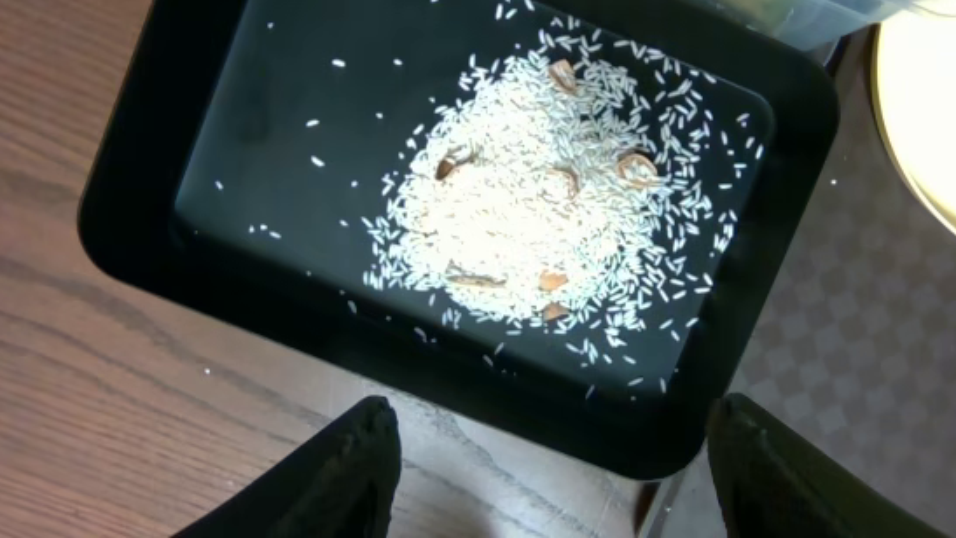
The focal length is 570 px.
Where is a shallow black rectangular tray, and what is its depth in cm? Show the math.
Position in the image: (158, 238)
Opposite edges: (142, 38), (770, 285)
Span in the image = sqrt((770 - 142)^2 + (285 - 38)^2) = 675 px
Actual span: about 27.5 cm
Depth = focal length * actual span / span in the image = 570 * 27.5 / 675 = 23.2 cm
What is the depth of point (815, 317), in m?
0.268
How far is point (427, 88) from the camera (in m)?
0.260
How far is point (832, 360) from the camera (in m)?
0.269
